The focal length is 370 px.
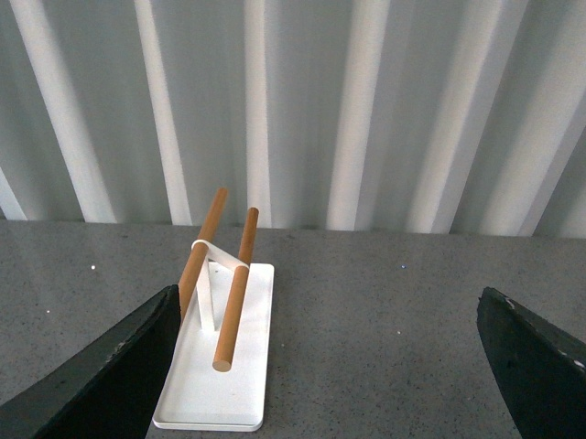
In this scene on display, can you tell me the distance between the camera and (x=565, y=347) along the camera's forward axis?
0.242 ft

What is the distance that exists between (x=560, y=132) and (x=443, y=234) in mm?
241

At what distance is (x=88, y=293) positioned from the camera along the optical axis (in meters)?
0.502

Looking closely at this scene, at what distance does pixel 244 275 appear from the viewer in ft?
1.213

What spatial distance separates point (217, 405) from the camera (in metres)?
0.369

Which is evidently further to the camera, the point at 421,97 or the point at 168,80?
the point at 421,97

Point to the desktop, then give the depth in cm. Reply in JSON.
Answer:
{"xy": [375, 329], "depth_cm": 46.7}

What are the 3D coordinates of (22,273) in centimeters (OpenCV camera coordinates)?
(-39.9, 7.2, 53.4)

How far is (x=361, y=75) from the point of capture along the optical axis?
516 millimetres

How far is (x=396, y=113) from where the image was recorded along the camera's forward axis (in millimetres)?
575

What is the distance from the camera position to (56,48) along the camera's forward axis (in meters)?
0.488

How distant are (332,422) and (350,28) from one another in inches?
19.24

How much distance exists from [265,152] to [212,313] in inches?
10.54

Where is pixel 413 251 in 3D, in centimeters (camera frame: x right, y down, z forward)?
(20.7, 4.5, 62.8)

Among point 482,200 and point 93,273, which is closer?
point 93,273

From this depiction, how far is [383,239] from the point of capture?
65.5cm

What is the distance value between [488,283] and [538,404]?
54.3 cm
